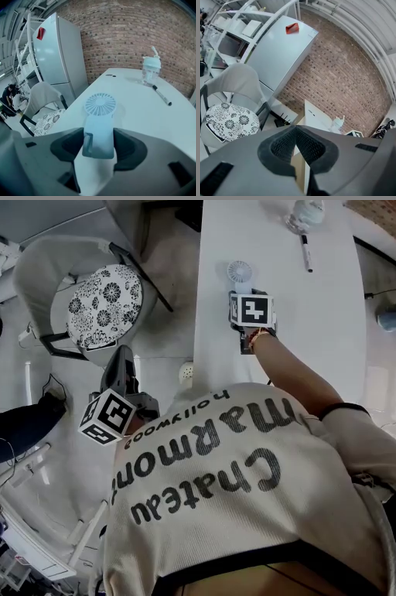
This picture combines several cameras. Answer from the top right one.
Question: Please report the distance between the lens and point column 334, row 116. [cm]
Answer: 142.9 centimeters.

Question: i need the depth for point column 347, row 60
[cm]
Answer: 111.8 centimeters.

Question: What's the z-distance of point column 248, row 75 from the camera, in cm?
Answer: 50.6 centimeters.

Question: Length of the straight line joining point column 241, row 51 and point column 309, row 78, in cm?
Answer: 179.0 centimeters.

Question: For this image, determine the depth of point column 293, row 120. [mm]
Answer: 1264 millimeters.

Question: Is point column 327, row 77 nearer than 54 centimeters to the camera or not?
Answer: No.

